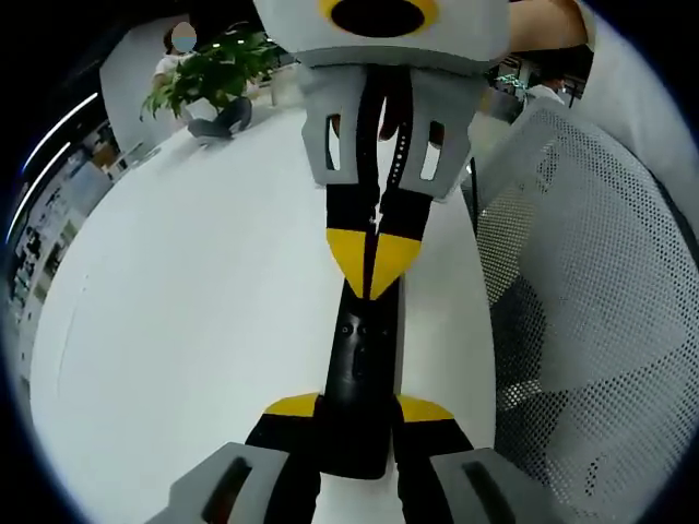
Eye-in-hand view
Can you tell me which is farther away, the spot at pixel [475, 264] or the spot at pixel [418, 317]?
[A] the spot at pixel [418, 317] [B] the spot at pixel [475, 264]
B
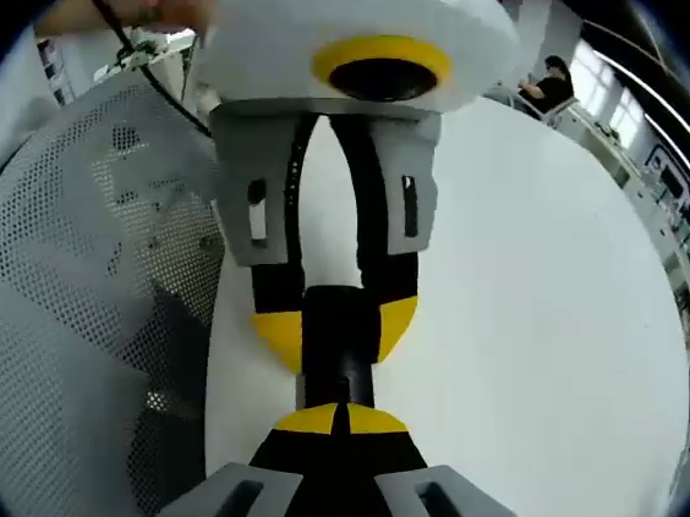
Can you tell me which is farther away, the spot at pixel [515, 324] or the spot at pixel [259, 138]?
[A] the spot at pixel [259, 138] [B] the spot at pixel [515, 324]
B
